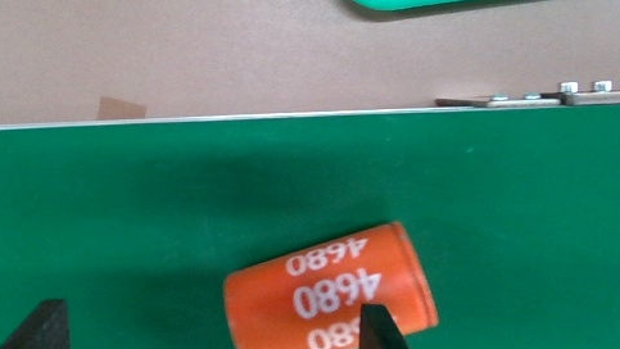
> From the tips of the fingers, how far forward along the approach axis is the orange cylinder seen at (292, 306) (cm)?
3.9 cm.
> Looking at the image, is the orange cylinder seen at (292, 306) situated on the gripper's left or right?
Right.
